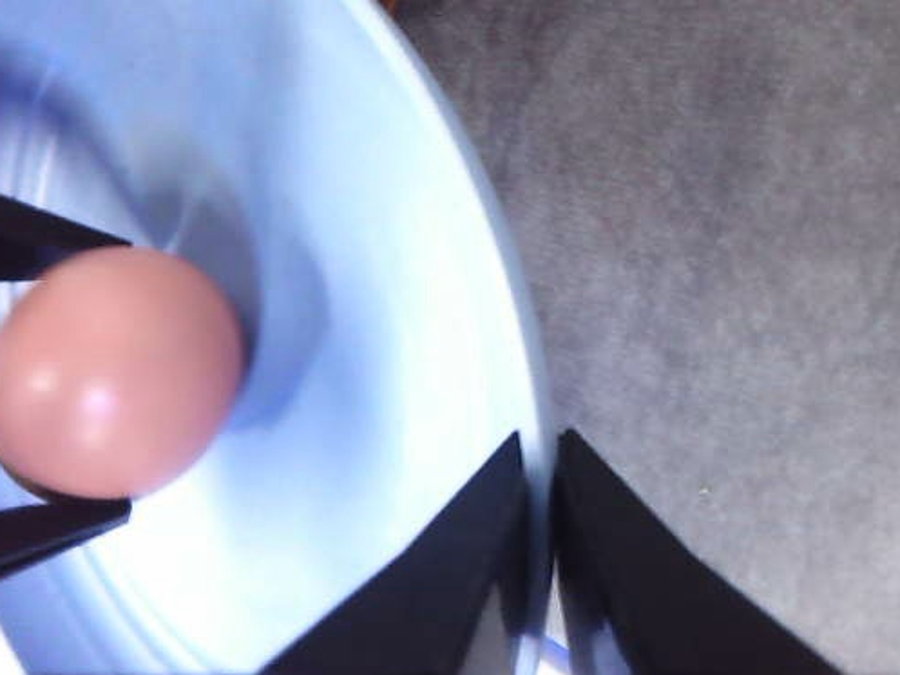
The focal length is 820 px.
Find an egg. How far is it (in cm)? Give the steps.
Pixel: (113, 373)
Edges: (113, 248), (113, 496)
Size in the image = 496 − 248 = 248 px
True size ≈ 4.9 cm
Distance from the camera = focal length × true size ÷ size in the image = 820 × 4.9 ÷ 248 = 16.2 cm
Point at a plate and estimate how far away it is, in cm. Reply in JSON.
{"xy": [176, 78], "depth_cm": 16.7}
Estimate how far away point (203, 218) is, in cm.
18.0
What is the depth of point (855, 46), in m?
0.205
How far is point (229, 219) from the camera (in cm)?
17.5
